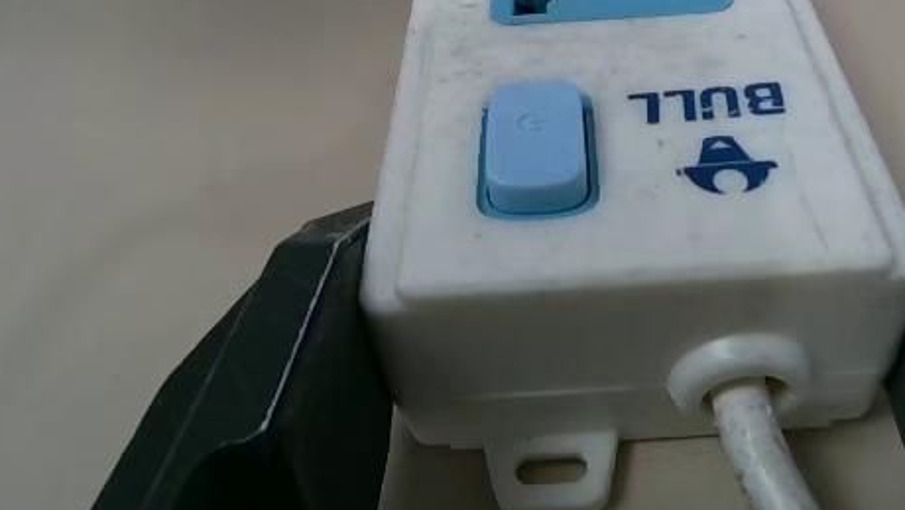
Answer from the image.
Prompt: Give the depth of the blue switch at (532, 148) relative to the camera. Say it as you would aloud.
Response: Eight centimetres.

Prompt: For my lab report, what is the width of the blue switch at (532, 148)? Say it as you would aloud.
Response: One centimetre.

